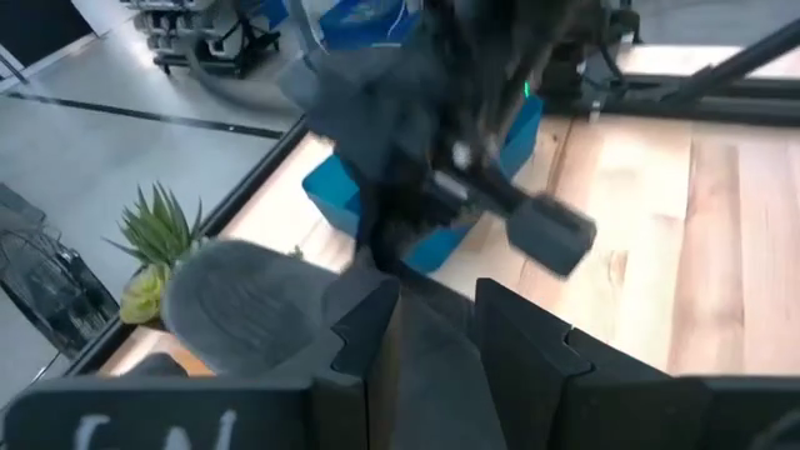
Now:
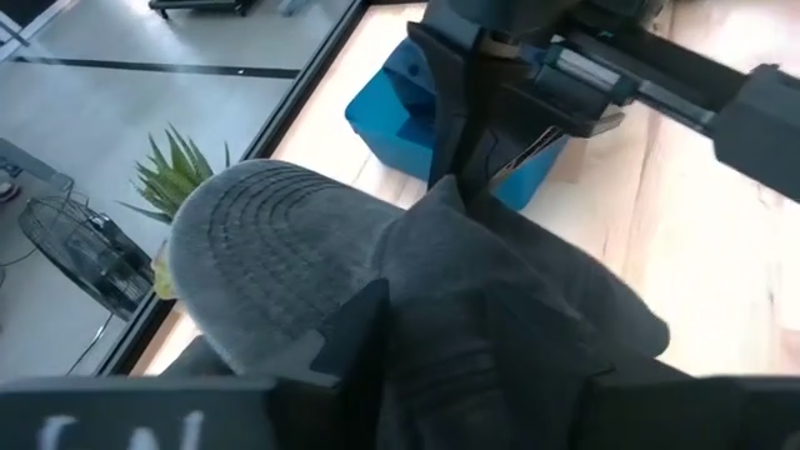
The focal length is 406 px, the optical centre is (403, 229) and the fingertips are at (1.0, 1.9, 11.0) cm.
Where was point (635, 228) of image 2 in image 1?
[518, 290]
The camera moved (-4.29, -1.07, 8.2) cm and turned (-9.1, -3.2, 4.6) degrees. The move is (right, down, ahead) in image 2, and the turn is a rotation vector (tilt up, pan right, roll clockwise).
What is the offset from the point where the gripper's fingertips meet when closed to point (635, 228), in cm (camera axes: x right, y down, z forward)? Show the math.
In image 1: (518, 290)
Lens distortion: small
Without the rotation = (518, 290) rotated by (9.1, 3.2, -4.6) degrees = (544, 215)
Disparity in x = 544 - 635 = -91 px
Pixels from centre = 544 - 403 = 141 px
Depth = (focal length * move right - pixels from centre * move ahead) / disparity = (406 * (-4.29) - 141 * 8.2) / (-91) = (-1741.74 - 1156.2) / (-91) = -2897.94 / (-91) = 31.8 cm
Right of the camera: about 18.3 cm
Down from the camera: about -0.1 cm
Offset = (right, down, depth) - fingertips = (18.3, -0.1, 31.8) - (1.0, 1.9, 11.0) = (17.3, -2.0, 20.8) cm
Would closing now pinch that exact spot? no
